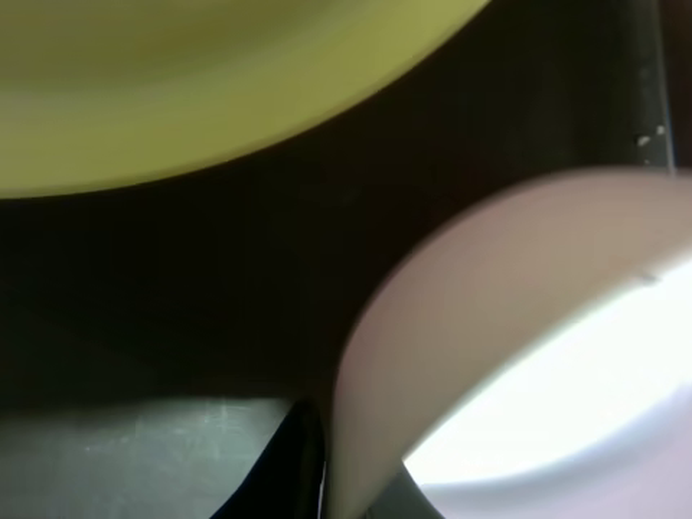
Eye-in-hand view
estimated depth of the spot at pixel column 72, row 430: 9 centimetres
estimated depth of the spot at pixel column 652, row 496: 13 centimetres
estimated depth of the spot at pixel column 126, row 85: 7 centimetres
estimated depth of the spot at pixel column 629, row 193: 12 centimetres
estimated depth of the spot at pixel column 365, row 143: 9 centimetres
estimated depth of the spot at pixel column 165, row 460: 10 centimetres
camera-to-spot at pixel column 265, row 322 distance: 10 centimetres
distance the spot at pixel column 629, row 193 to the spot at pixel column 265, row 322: 9 centimetres
